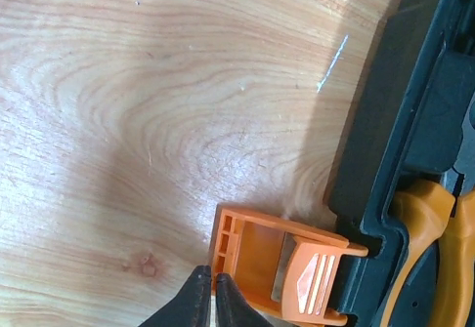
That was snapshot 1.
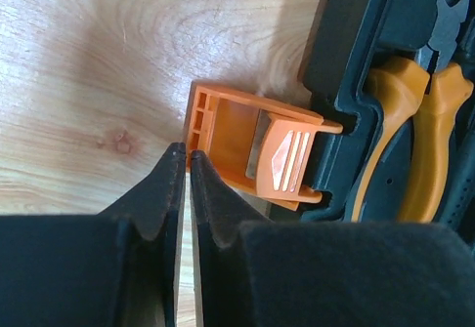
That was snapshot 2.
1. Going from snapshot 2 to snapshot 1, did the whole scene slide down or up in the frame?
Down
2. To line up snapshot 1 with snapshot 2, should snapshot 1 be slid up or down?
Up
